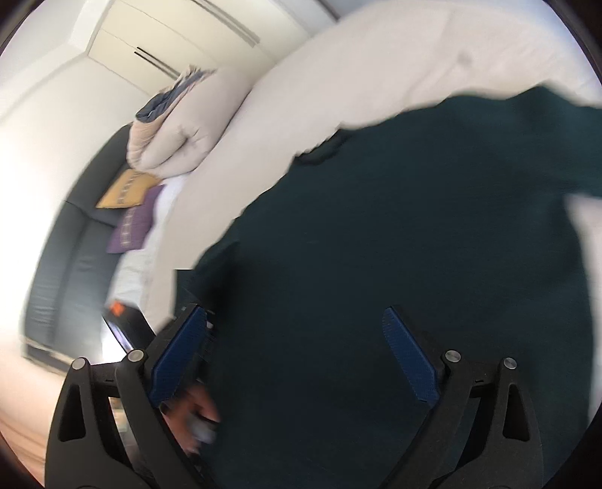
The spot at pixel (122, 128) is at a depth of 128 cm.
Relative to the camera, the spot at pixel (218, 425) sits at a depth of 21 cm.
For the spot at pixel (151, 104) versus the spot at pixel (328, 274), the deeper object is the spot at pixel (151, 104).
When the spot at pixel (231, 433) and the spot at pixel (447, 282) are compared by distance to the camera, the closer is the spot at pixel (447, 282).
The spot at pixel (434, 67) lies at roughly 24 cm from the camera.
